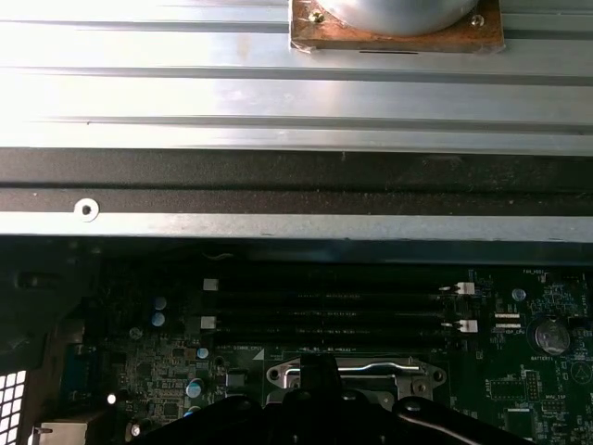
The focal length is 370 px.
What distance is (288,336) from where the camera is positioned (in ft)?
0.70

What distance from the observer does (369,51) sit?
10.85 inches

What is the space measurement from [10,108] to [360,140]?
0.26 metres

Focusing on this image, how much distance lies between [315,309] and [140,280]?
0.11 m

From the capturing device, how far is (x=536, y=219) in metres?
0.08

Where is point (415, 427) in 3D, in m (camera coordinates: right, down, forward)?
(0.032, 0.054, 0.098)

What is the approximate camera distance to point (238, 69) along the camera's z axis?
10.79 inches

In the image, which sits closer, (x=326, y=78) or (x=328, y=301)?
(x=328, y=301)

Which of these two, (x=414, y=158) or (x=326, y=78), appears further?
(x=326, y=78)

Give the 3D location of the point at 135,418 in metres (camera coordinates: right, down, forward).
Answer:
(-0.091, 0.108, 0.204)

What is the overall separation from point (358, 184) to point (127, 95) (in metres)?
0.25

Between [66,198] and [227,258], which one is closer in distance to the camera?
[66,198]

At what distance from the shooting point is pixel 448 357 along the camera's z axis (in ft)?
0.70

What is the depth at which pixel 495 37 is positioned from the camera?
0.27 m

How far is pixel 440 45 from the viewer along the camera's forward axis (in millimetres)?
270

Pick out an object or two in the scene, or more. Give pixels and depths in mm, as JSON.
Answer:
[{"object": "case wall", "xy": [296, 223], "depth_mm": 75}]

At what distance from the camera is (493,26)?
27.2cm

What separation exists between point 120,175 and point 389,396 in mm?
185
